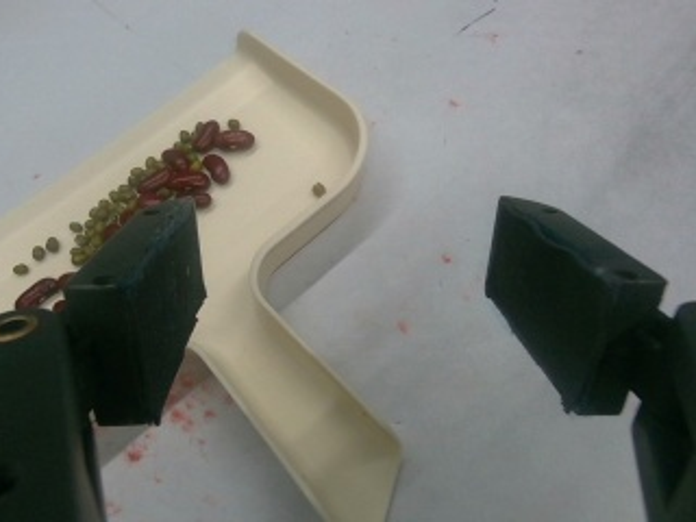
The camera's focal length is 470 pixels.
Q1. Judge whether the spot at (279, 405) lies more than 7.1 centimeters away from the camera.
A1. yes

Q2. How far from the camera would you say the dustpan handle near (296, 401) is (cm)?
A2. 14.6

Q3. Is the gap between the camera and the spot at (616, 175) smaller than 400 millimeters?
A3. yes

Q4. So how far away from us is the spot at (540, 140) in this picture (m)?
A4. 0.186

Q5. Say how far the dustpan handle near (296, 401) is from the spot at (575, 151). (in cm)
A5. 13.7

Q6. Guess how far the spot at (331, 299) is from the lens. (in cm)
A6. 16.1

